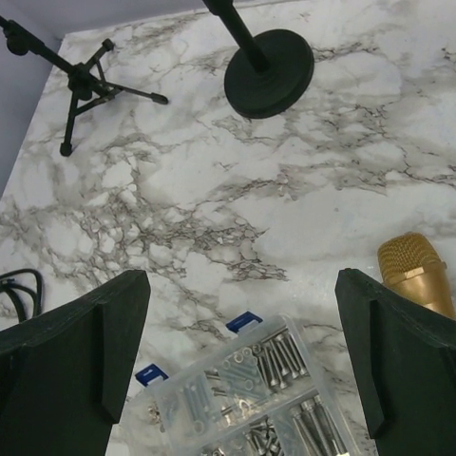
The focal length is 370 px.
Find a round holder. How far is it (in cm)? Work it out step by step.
Position in the image: (259, 95)
Endpoints: (232, 105), (307, 42)
Span in pixels = sqrt((307 - 232)^2 + (105 - 42)^2) = 98 px
Real span: about 10.7 cm
Depth = focal length * real span / span in pixels = 370 * 10.7 / 98 = 40.4 cm
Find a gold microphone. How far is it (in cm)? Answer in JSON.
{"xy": [411, 266], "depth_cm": 27.1}
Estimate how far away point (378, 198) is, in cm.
34.3
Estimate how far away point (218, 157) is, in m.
0.440
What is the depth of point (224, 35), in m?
0.488
